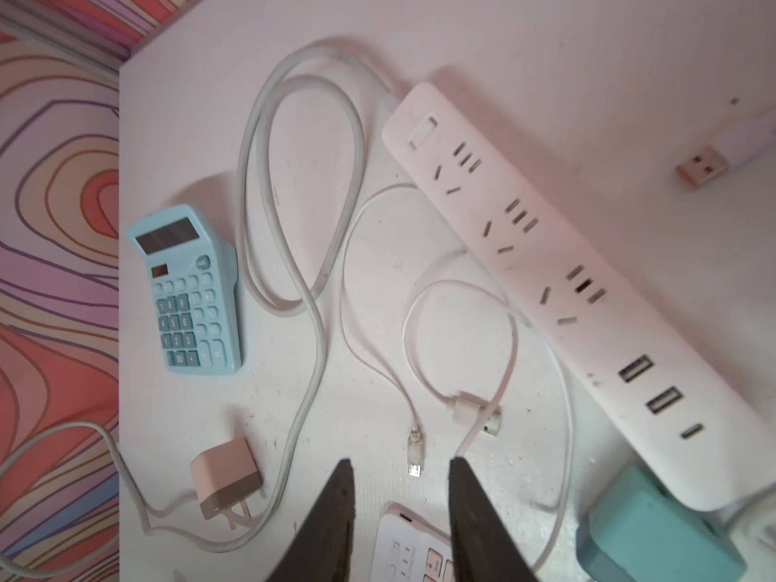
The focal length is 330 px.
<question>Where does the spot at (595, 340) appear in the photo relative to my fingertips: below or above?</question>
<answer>above</answer>
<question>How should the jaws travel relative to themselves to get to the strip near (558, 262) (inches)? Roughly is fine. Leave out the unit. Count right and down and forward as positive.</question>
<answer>(3, -1, 3)</answer>
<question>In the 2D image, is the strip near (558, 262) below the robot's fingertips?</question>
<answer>no</answer>
